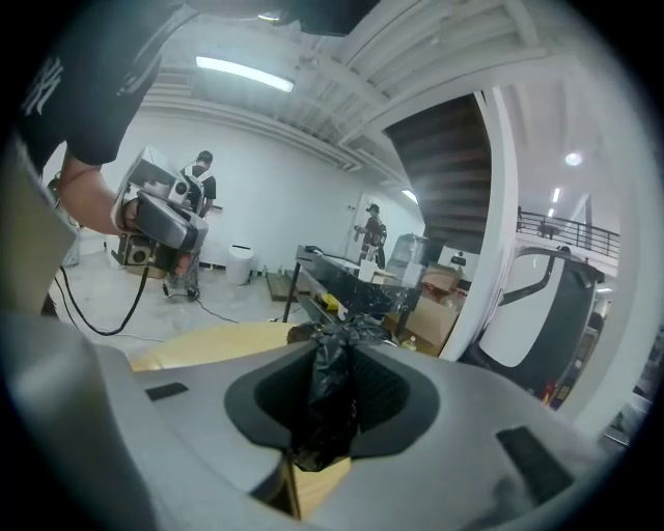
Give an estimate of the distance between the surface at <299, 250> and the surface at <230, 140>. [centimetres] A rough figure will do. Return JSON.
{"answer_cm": 247}
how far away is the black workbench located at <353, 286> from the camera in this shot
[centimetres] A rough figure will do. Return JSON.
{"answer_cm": 68}
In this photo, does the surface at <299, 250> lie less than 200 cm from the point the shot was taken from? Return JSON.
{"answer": true}
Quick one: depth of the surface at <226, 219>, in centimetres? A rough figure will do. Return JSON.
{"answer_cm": 235}
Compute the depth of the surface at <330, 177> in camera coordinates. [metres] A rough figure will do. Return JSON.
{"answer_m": 2.97}
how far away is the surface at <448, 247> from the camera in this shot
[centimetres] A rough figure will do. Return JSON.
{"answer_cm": 150}
